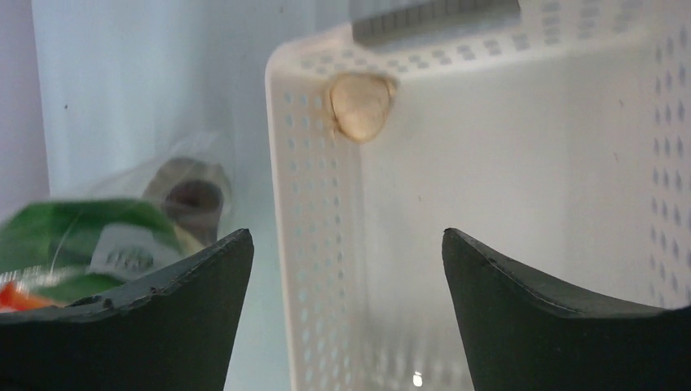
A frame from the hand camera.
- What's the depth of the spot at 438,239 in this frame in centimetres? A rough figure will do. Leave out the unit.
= 26
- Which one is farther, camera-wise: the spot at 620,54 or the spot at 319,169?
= spot at 319,169
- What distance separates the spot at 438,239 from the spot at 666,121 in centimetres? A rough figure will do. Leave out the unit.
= 14
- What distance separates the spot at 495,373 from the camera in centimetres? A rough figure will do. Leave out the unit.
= 10
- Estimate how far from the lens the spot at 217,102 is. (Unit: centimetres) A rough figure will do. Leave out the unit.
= 37
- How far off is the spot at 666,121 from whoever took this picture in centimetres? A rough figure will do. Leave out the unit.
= 18
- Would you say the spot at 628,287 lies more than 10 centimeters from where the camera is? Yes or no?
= Yes.
